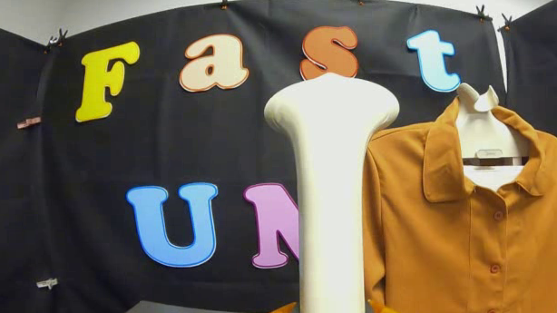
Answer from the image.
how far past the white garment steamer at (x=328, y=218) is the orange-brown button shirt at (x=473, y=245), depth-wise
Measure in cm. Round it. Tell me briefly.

22 cm, approximately.

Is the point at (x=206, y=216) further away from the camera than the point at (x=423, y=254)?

Yep.

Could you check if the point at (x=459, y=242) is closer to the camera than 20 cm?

Nope.

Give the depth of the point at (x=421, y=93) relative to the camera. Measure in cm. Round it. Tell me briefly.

Looks like 96 cm.

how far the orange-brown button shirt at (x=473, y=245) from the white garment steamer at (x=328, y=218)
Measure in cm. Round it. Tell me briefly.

Approximately 36 cm.

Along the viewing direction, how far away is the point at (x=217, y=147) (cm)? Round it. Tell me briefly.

That's 95 cm.

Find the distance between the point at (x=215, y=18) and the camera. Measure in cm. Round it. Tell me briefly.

It's 99 cm away.

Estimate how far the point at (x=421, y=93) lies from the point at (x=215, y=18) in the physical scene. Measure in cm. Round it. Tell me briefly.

Best guess: 83 cm.

